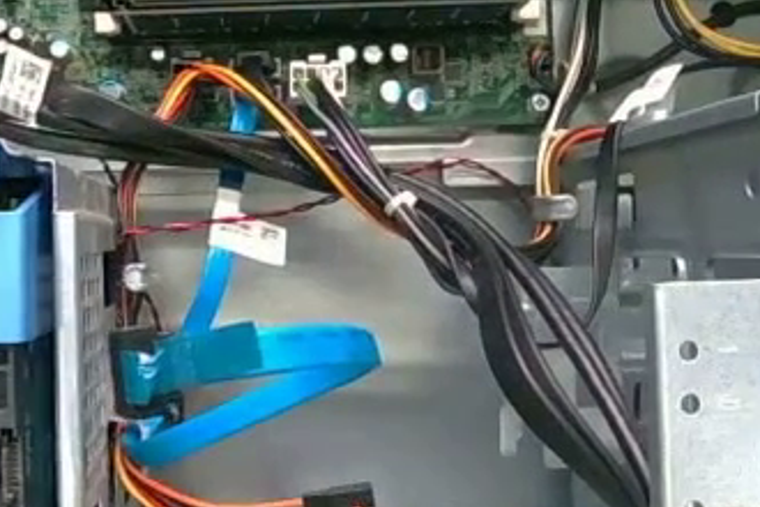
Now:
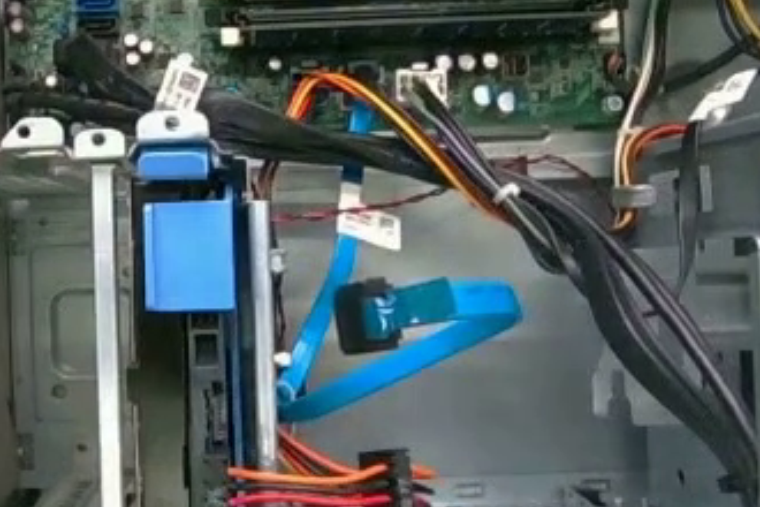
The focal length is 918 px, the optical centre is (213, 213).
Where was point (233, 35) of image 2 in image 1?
[108, 21]
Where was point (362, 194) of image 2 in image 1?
[243, 202]
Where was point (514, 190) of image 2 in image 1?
[409, 199]
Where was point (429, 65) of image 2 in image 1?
[328, 57]
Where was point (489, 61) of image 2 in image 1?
[398, 53]
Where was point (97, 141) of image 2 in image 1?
out of view
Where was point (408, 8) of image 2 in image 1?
out of view
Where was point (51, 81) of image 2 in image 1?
out of view
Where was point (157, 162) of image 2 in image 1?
out of view
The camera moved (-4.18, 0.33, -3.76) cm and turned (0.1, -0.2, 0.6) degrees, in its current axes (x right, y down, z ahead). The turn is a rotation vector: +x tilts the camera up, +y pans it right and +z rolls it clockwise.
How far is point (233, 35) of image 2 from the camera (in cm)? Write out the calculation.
Same point in image 1: (108, 21)
Lens distortion: small
Corrected for the turn = (108, 21) rotated by (-0.1, 0.2, -0.6) degrees = (109, 24)
Shift in x = 109 − 233 = -124 px
Pixels from centre = 109 − 213 = -104 px
Depth = (focal length × move right − pixels from centre × move ahead) ÷ shift = (918 × (-4.18) − (-104) × (-3.76)) ÷ (-124) = (-3837.24 − 391.04) ÷ (-124) = -4228.28 ÷ (-124) = 34.1 cm
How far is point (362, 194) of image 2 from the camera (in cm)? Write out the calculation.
Same point in image 1: (243, 202)
Lens distortion: small
Corrected for the turn = (243, 202) rotated by (-0.1, 0.2, -0.6) degrees = (246, 203)
Shift in x = 246 − 362 = -116 px
Pixels from centre = 246 − 213 = 33 px
Depth = (focal length × move right − pixels from centre × move ahead) ÷ shift = (918 × (-4.18) − 33 × (-3.76)) ÷ (-116) = (-3837.24 − (-124.08)) ÷ (-116) = -3713.16 ÷ (-116) = 32.0 cm
